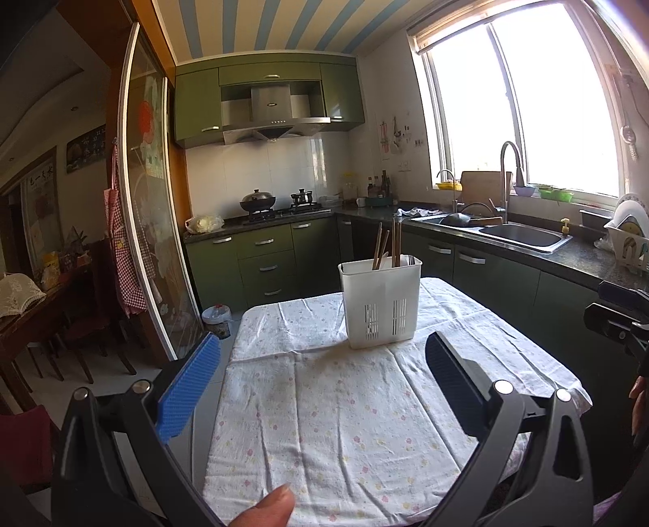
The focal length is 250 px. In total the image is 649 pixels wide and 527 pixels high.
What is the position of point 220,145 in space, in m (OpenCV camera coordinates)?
(-1.000, -1.187, 2.116)

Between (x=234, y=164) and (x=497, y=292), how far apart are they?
93.43 inches

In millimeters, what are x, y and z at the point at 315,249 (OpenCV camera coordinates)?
(-56, -138, 2132)

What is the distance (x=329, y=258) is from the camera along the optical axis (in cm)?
220.3

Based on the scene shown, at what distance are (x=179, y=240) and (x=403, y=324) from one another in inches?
70.43

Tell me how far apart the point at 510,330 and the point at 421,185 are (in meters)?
1.626

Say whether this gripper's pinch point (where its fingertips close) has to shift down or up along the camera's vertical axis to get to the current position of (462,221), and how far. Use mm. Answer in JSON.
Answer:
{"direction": "up", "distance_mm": 253}

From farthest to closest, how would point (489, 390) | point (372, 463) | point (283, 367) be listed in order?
point (283, 367), point (372, 463), point (489, 390)

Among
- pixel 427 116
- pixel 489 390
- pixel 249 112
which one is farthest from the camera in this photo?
pixel 249 112

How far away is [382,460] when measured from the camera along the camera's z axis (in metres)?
0.228

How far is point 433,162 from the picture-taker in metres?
1.625

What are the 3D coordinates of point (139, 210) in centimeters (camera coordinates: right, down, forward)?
(-92.5, -28.2, 99.7)

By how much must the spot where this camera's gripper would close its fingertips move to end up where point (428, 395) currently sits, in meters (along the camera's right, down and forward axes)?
(0.161, 0.161, 0.186)

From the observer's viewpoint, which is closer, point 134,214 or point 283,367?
point 283,367

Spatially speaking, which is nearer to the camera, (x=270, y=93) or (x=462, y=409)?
(x=462, y=409)

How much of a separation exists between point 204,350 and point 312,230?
2.007 meters

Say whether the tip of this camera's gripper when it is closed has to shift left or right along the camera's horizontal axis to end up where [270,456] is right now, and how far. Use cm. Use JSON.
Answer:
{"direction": "left", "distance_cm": 6.6}

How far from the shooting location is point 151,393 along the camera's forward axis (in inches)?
2.42

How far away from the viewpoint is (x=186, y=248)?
1.756m

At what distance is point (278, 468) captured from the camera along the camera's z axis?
0.229 m

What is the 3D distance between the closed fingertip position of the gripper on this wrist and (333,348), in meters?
0.363

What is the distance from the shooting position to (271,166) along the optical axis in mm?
2343

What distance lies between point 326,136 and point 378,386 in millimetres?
2625

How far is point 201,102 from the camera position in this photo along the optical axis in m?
1.622

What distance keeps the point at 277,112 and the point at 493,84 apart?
1.772m

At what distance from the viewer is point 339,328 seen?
53.8 cm

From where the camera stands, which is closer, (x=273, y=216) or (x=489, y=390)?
(x=489, y=390)
